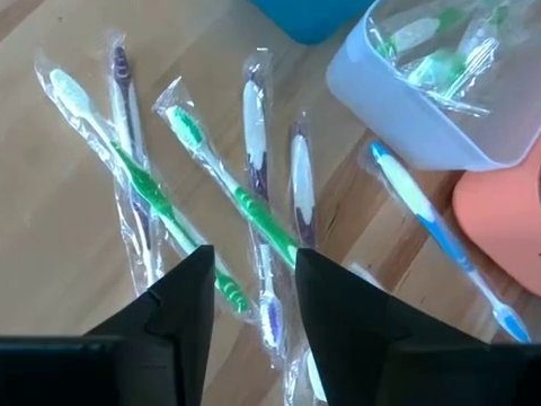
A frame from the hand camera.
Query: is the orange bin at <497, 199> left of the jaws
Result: No.
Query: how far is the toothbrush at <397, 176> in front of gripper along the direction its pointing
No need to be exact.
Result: Around 16 cm.
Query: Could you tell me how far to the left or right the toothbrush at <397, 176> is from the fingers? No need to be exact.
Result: Right by 11 cm.
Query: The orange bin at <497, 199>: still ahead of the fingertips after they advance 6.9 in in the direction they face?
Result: No.
